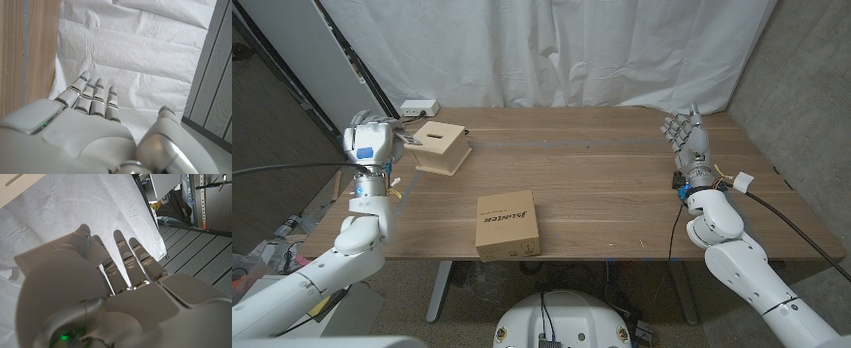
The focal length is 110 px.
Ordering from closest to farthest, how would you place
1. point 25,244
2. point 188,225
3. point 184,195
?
point 25,244 < point 184,195 < point 188,225

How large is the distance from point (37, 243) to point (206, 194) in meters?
1.95

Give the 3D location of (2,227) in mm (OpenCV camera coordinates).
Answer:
(-509, -138, 444)

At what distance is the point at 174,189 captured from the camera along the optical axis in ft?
5.64

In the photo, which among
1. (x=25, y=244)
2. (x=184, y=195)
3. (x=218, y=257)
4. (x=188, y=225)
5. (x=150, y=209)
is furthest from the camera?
(x=188, y=225)

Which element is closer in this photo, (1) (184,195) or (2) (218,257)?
(2) (218,257)

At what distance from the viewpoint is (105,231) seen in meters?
0.62

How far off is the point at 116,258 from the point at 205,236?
1.81 meters

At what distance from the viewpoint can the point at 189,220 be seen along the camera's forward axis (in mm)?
1927

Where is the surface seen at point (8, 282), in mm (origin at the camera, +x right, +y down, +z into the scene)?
(-551, 99, 503)

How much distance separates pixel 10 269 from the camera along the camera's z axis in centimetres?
49.3

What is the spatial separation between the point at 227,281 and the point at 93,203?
1.59m

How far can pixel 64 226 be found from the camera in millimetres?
527

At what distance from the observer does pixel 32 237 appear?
501 millimetres

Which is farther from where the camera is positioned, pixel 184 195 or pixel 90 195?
pixel 184 195

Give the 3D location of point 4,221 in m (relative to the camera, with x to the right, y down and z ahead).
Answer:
(-0.495, -0.161, 0.442)

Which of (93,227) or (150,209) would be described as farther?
(150,209)

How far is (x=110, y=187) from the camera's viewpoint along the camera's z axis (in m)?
0.56

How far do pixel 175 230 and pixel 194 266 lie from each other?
0.90 m

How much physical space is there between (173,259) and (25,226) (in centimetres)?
185.6

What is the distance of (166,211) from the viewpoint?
2.06 m

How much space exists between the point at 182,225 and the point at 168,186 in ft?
2.97

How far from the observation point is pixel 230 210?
1.41 meters
